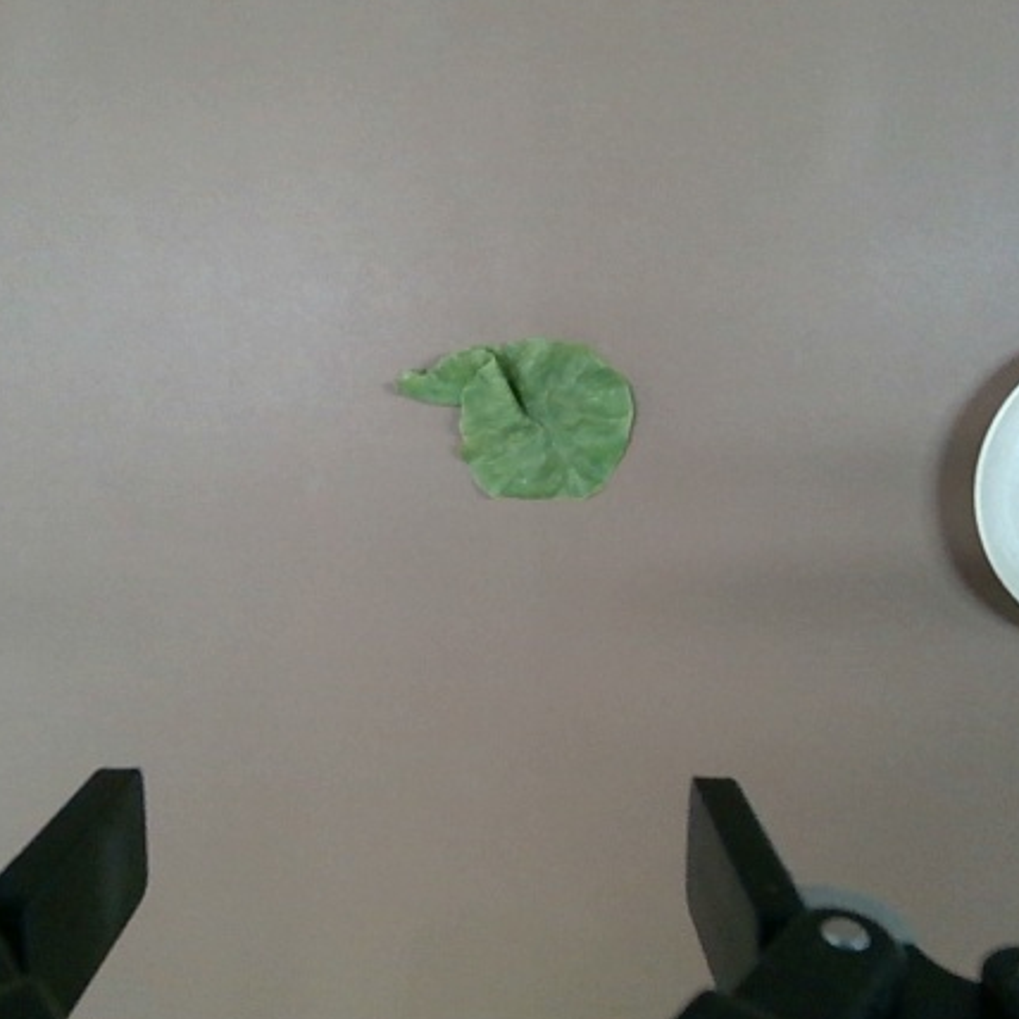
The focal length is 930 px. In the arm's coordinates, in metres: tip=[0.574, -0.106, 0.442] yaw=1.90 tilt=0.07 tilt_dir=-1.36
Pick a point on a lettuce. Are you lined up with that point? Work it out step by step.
Lettuce: pixel (529, 417)
Where the gripper would land: (510, 514)
Offset right in the image ≈ 0.013 m
Offset up in the image ≈ 0.063 m
Image right, in the arm's axes = (cos(yaw), sin(yaw)) = (cos(1.90), sin(1.90)) = (-0.323, 0.946)
Image up, in the arm's axes = (-sin(yaw), cos(yaw)) = (-0.946, -0.323)
Move = offset right · image right + offset up · image up = 0.013 · (-0.323, 0.946) + 0.063 · (-0.946, -0.323) = (-0.064, -0.008) m
Goal = tip + move = (0.574, -0.106) + (-0.064, -0.008) = (0.510, -0.114) m
Distance to move = √((-0.064)² + (-0.008)²) = 0.064 m
Lined up (within 0.02 m)? 0.064 ≥ 0.02, so no
